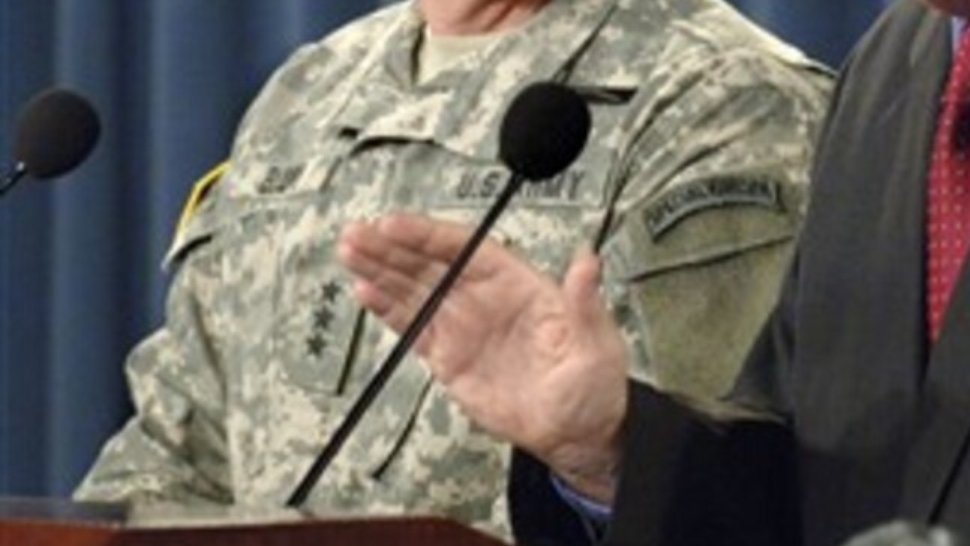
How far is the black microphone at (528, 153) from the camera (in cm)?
430.5
